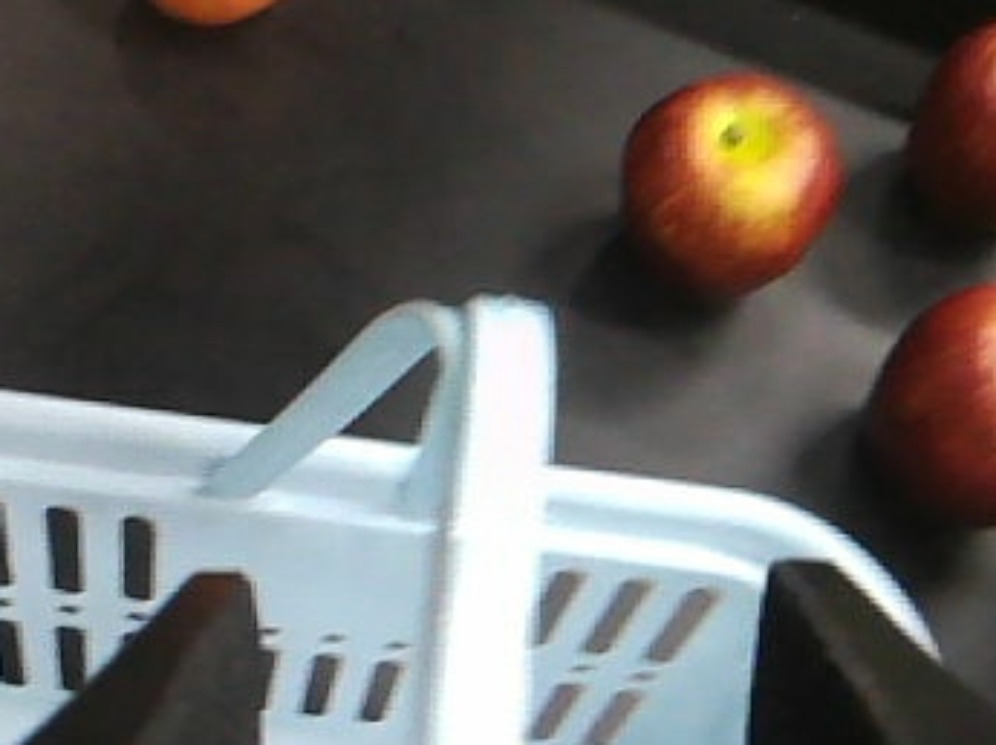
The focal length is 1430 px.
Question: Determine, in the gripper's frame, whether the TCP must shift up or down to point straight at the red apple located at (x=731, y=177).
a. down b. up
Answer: a

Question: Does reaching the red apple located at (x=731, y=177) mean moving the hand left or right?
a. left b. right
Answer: b

